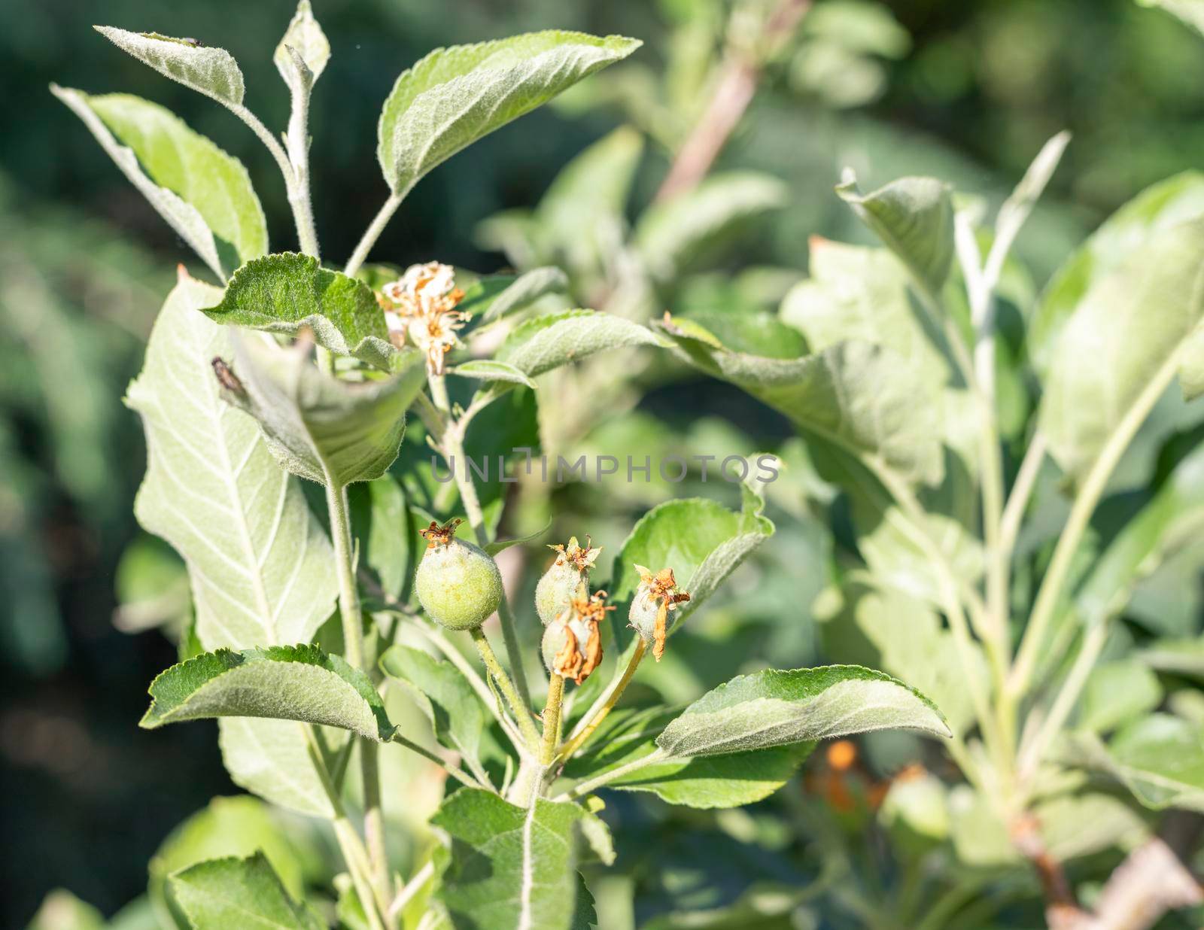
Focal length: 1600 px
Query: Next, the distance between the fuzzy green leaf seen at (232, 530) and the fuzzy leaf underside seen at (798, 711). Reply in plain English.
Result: The fuzzy green leaf seen at (232, 530) and the fuzzy leaf underside seen at (798, 711) are 3.9 in apart.
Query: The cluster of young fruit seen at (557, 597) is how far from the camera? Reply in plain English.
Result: The z-distance from the camera to the cluster of young fruit seen at (557, 597) is 9.7 in.
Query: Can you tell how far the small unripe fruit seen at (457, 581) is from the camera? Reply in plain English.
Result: The depth of the small unripe fruit seen at (457, 581) is 9.2 in.
